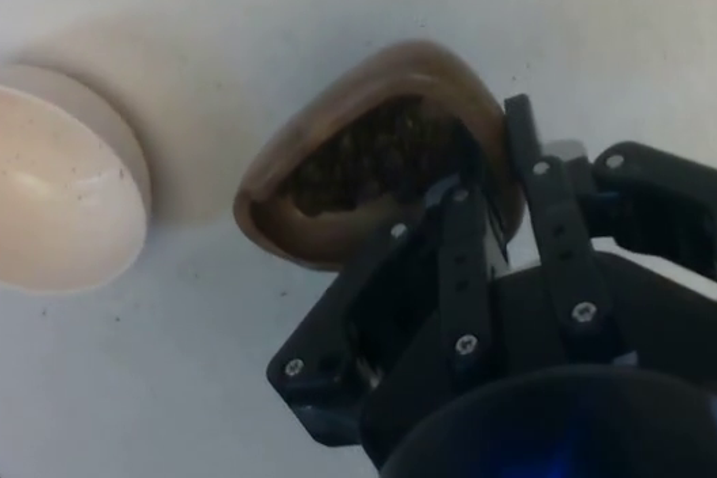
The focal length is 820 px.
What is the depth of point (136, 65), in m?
0.39
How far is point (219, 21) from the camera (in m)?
0.38
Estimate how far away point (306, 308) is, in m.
0.49
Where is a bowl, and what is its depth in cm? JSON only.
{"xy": [41, 182], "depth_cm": 43.6}
